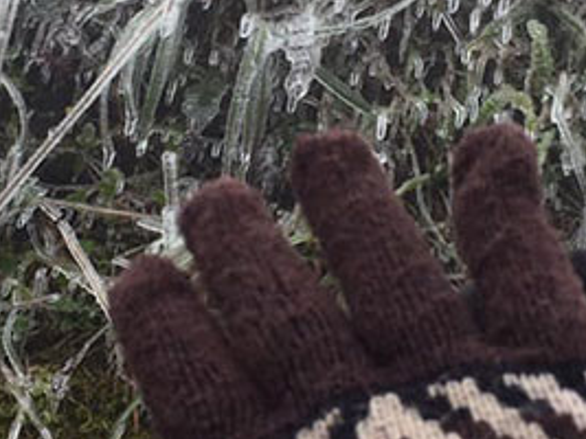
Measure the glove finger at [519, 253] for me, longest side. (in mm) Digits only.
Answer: 70
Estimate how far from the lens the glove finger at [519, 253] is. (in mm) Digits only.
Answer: 352
